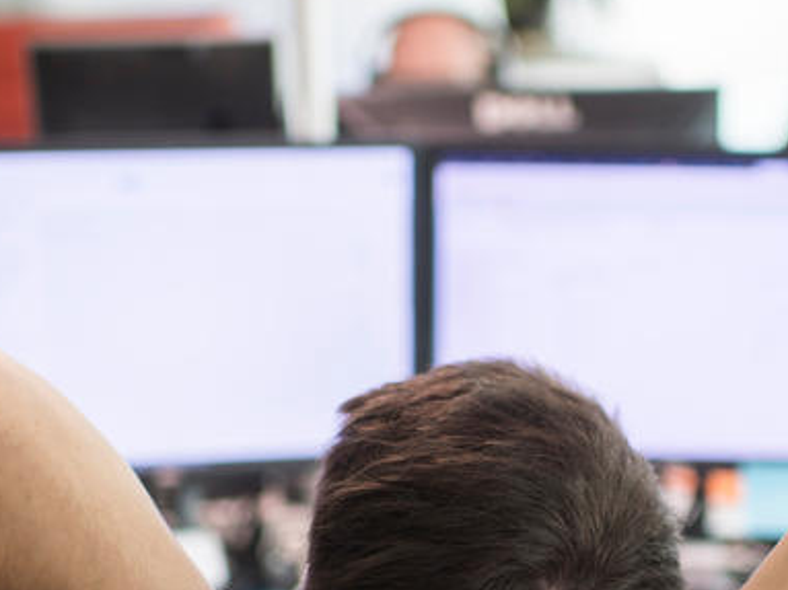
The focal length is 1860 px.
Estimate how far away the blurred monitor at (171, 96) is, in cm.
274.4
